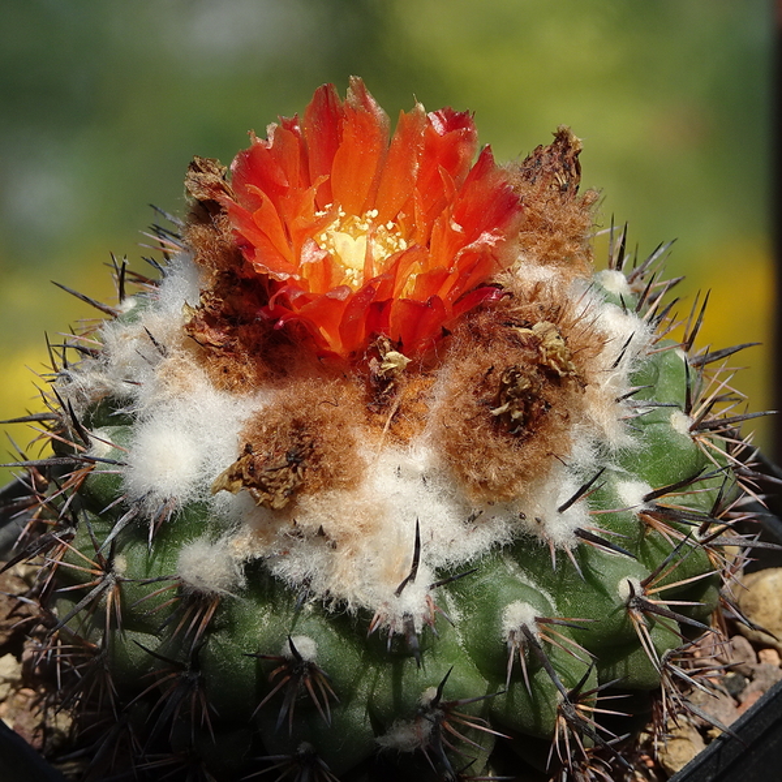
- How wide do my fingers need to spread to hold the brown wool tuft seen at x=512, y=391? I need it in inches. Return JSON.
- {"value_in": 0.5}
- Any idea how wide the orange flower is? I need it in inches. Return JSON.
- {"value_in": 1.1}
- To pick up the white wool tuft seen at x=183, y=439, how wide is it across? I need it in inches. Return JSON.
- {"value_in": 0.4}
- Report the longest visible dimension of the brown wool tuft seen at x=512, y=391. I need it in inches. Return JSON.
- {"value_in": 0.8}
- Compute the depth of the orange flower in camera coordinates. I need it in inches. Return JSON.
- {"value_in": 5.2}
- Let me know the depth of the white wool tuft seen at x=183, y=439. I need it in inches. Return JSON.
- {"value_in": 4.7}
